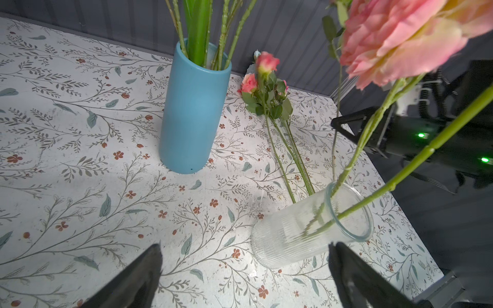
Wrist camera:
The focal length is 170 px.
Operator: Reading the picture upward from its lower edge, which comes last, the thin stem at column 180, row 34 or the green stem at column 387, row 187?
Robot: The thin stem
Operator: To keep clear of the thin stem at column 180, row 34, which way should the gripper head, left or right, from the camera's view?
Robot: Right
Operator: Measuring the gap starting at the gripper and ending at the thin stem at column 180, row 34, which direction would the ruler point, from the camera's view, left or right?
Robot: Left
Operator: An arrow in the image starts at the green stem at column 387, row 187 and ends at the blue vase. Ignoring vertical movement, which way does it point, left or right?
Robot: Left
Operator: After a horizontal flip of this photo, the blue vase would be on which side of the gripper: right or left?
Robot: Right
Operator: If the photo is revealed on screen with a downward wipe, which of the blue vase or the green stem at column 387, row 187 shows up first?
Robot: The blue vase
